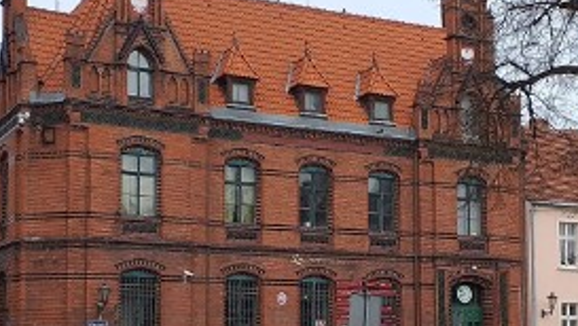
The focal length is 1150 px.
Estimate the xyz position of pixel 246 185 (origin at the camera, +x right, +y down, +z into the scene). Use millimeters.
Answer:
(-1477, 788, 40240)

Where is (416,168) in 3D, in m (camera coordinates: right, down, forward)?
(4.76, 0.20, 42.86)

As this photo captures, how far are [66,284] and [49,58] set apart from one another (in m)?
8.41

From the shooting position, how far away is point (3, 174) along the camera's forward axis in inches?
1612

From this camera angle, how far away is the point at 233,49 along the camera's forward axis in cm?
4125

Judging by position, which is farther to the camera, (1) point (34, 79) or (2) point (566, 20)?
(1) point (34, 79)

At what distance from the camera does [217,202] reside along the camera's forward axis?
129 feet

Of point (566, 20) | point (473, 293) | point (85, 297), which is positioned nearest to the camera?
point (566, 20)

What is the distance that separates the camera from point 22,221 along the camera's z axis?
37.2m

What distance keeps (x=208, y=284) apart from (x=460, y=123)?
776 inches

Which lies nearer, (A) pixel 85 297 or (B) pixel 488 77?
(B) pixel 488 77

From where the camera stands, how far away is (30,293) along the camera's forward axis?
36.8m

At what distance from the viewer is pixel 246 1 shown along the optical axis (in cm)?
4590

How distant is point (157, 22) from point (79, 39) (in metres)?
3.02

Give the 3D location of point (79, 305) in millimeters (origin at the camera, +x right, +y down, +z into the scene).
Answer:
(-6668, 4555, 36522)

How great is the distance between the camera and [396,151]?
1683 inches

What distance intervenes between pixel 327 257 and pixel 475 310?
6.81 meters

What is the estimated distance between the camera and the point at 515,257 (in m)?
44.3

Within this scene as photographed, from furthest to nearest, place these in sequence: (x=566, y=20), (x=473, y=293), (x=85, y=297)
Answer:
(x=473, y=293) > (x=85, y=297) > (x=566, y=20)

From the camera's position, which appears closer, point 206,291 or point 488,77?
point 488,77

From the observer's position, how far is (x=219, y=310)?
3867 cm

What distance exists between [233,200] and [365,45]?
34.5ft

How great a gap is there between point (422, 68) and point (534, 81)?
2789 cm
